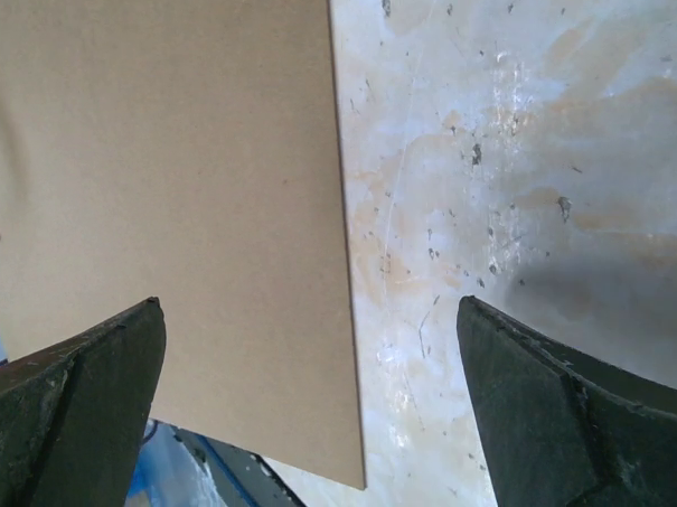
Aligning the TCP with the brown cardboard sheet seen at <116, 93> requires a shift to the left.
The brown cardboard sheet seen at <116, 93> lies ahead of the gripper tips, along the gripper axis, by 16.0 centimetres.
